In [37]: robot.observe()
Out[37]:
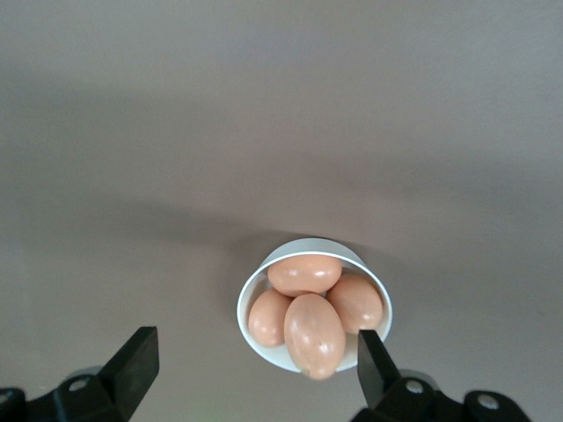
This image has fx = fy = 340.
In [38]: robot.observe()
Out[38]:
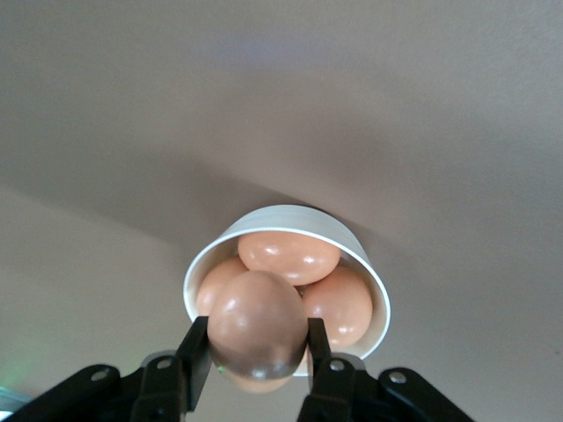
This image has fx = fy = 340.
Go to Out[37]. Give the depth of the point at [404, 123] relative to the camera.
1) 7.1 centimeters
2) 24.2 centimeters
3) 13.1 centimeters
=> 2) 24.2 centimeters
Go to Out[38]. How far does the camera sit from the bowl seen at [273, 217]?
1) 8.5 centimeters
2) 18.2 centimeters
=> 2) 18.2 centimeters
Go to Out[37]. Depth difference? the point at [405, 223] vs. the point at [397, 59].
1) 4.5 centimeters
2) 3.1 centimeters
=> 1) 4.5 centimeters
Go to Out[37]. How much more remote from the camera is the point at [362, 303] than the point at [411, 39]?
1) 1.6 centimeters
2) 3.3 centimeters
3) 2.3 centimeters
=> 2) 3.3 centimeters
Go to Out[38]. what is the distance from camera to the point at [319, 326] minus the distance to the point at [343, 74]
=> -2.2 centimeters.
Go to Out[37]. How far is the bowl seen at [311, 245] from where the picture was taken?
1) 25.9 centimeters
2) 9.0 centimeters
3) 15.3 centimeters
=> 1) 25.9 centimeters
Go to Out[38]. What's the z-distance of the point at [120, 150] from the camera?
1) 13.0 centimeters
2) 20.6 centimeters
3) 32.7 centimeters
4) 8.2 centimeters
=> 2) 20.6 centimeters
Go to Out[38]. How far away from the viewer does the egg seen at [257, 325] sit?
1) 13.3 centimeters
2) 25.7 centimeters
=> 1) 13.3 centimeters
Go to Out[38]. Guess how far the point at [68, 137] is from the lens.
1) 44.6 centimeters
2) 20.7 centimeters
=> 2) 20.7 centimeters
